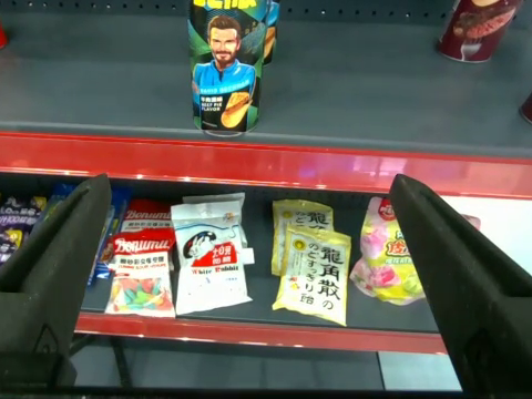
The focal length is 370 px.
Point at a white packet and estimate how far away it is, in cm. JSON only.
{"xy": [205, 222], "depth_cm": 74.8}
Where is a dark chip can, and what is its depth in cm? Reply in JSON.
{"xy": [227, 21], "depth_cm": 27.0}
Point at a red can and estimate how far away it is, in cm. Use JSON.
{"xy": [481, 18], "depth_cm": 43.2}
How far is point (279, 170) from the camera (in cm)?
35.5
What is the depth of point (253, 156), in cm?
35.0
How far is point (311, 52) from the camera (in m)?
0.483
